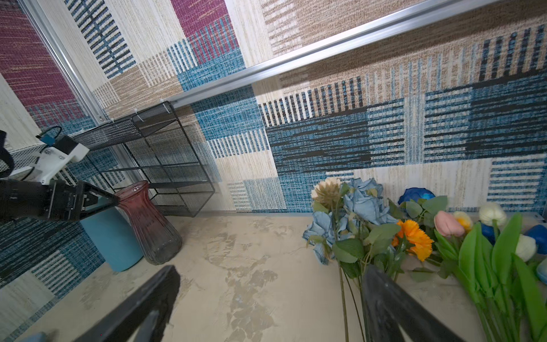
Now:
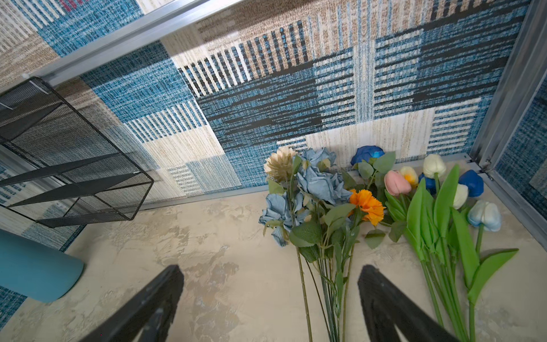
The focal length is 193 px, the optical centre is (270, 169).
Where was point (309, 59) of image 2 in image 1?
[364, 105]
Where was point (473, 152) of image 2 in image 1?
[546, 212]
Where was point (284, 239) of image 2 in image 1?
[325, 257]
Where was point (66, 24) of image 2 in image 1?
[195, 71]
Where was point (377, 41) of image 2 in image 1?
[427, 95]
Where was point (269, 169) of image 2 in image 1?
[316, 195]
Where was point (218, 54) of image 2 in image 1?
[290, 96]
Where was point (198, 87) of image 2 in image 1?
[269, 119]
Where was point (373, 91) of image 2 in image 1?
[423, 137]
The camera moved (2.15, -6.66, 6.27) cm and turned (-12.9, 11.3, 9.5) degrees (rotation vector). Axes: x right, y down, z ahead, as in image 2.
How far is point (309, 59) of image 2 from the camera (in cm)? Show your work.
In image 1: (364, 105)
Lens distortion: small, but non-square pixels can throw off triangulation
Estimated depth ~ 34.5 cm
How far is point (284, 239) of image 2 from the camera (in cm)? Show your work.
In image 1: (325, 257)
Lens distortion: small, but non-square pixels can throw off triangulation
Estimated depth ~ 36.9 cm
